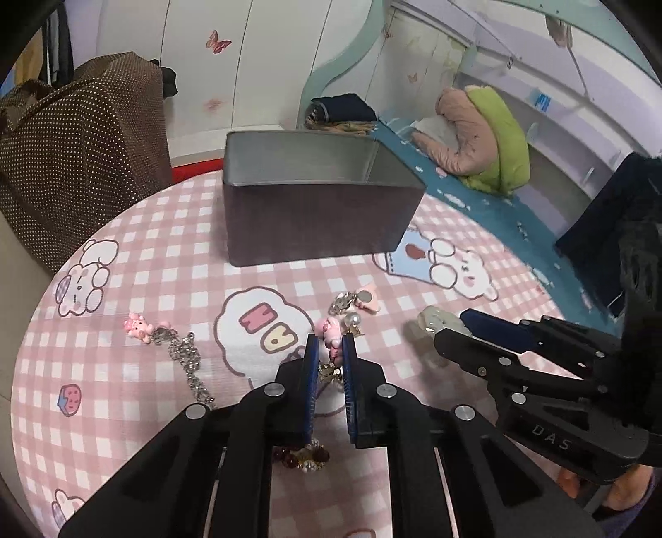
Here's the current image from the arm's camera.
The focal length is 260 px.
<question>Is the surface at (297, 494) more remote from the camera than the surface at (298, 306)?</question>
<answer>no</answer>
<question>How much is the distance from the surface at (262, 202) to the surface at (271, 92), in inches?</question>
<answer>Measured point to point, the surface at (262, 202) and the surface at (271, 92) are 54.4 inches apart.</answer>
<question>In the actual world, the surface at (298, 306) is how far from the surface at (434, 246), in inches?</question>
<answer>The surface at (298, 306) and the surface at (434, 246) are 6.2 inches apart.</answer>
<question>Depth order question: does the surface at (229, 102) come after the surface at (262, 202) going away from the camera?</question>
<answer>yes</answer>
